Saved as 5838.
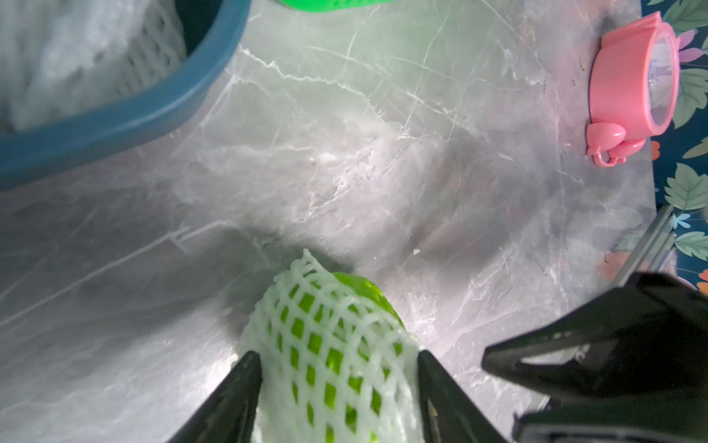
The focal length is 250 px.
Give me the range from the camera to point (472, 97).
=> 19.5 cm
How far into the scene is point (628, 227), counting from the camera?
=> 36.5 cm
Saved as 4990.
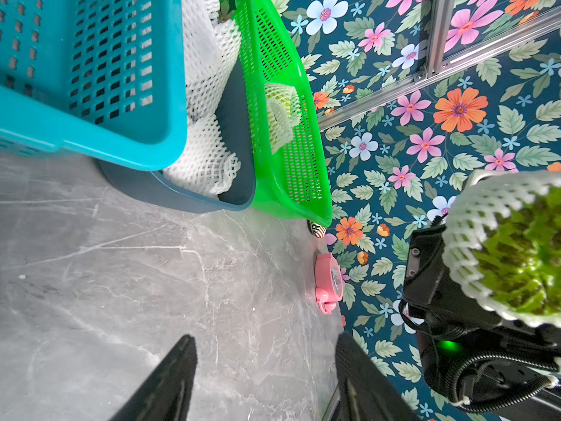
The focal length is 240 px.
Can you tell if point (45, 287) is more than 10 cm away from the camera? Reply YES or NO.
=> YES
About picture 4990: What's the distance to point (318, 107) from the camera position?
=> 78.0 cm
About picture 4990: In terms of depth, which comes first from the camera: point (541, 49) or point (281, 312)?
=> point (281, 312)
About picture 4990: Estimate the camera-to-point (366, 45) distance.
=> 57.8 cm
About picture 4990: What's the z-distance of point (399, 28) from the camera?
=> 55.3 cm
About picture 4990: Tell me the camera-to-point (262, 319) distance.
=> 35.3 cm
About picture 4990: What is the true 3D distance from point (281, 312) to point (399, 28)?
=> 63.3 cm
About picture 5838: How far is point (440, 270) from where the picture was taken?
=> 19.3 cm
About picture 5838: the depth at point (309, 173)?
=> 14.0 cm
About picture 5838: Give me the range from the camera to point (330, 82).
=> 14.1 cm
